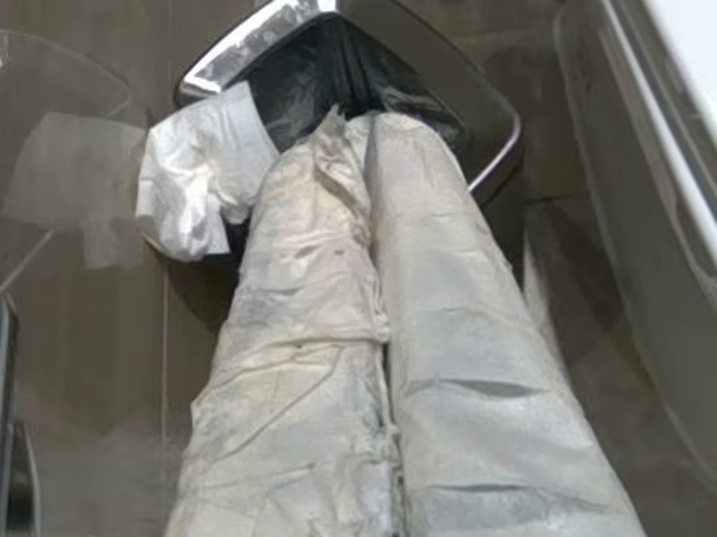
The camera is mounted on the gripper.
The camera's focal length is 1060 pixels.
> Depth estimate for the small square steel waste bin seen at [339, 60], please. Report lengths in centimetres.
88.2
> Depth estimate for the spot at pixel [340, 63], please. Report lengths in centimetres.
88.0
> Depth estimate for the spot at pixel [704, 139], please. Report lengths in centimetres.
51.6
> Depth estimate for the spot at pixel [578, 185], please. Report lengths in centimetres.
101.3
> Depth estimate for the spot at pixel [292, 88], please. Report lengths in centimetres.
86.7
